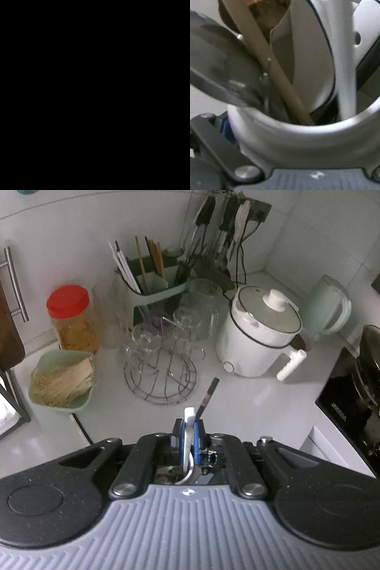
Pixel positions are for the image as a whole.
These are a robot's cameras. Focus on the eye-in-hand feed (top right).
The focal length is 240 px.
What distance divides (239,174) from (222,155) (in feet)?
0.037

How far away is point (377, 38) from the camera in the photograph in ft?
0.262

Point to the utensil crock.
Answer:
(318, 124)

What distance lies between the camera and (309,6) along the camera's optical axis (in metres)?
0.083

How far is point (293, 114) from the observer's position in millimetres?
88

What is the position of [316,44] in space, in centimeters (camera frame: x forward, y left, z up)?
(8.5, -1.1, 1.9)

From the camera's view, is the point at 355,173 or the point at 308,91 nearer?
the point at 355,173

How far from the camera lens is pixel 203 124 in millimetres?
87

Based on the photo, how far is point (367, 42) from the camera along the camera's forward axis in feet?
0.271

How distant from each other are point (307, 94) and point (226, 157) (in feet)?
0.133

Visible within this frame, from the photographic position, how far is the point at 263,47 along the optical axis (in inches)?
2.90

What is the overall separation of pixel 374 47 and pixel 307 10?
28 mm

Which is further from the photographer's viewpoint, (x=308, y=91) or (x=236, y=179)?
(x=308, y=91)

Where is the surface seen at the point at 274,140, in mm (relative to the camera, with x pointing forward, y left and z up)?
(77, 4, -15)

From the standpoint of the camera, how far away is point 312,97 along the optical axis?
92mm

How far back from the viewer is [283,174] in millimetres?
60

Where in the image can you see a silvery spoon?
(192, 52)
